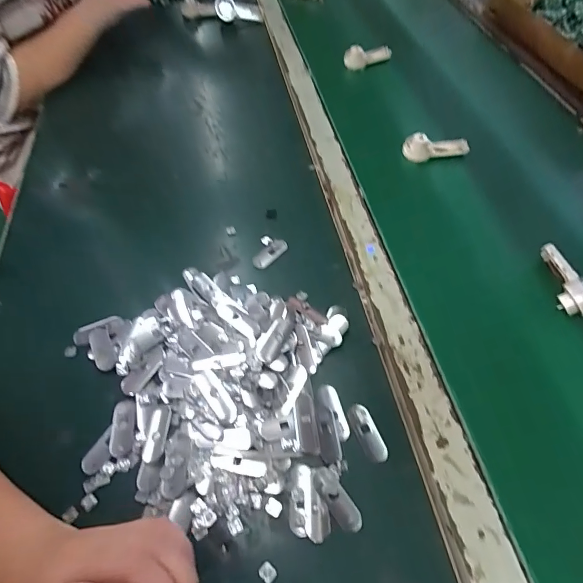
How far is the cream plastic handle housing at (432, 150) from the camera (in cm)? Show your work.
Edge pixels: (401, 151), (467, 140)
Actual size ≈ 9.8 cm
Size in pixels = √((467 - 401)² + (151 - 140)²) = 67 px
Focal length ≈ 410 px
Depth = focal length × actual size / size in pixels = 410 × 9.8 / 67 = 60.0 cm
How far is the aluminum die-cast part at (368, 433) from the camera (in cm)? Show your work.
Edge pixels: (353, 405), (382, 463)
Actual size ≈ 5.7 cm
Size in pixels = √((382 - 353)² + (463 - 405)²) = 65 px
Depth = focal length × actual size / size in pixels = 410 × 5.7 / 65 = 36.0 cm
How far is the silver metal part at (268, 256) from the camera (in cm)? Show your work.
Edge pixels: (283, 240), (256, 268)
Actual size ≈ 4.7 cm
Size in pixels = √((283 - 256)² + (268 - 240)²) = 39 px
Depth = focal length × actual size / size in pixels = 410 × 4.7 / 39 = 49.4 cm
